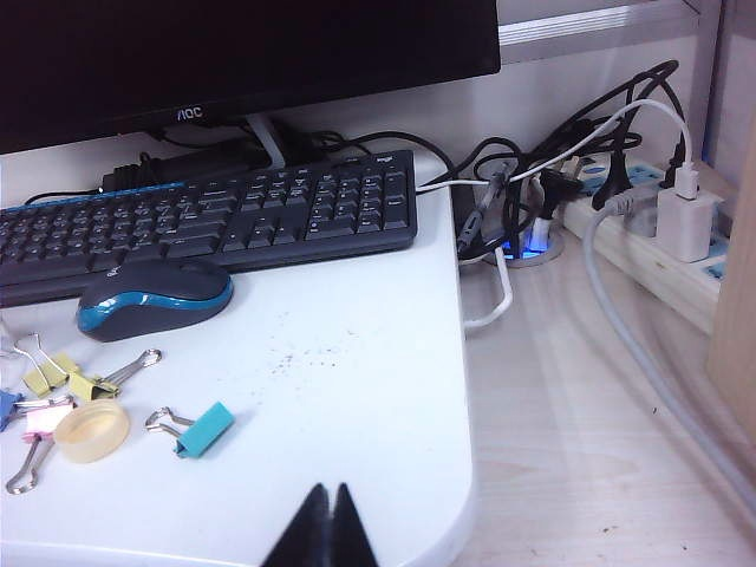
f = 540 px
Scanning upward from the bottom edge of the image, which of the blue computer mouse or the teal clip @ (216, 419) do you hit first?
the teal clip
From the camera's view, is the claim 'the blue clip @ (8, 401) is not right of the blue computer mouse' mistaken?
no
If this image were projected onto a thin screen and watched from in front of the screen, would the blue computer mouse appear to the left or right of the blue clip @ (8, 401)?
right
